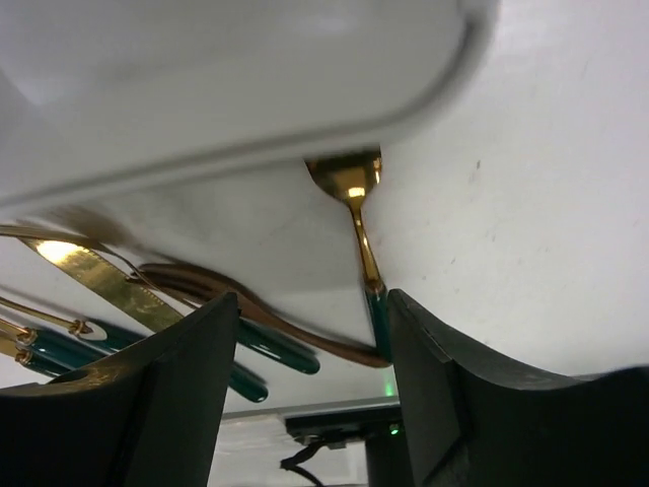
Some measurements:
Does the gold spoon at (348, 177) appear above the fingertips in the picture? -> yes
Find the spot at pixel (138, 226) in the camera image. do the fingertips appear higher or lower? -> lower
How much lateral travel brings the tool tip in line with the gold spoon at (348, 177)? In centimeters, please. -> right: 1.3cm
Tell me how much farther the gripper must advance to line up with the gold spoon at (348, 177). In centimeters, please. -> approx. 2.2cm
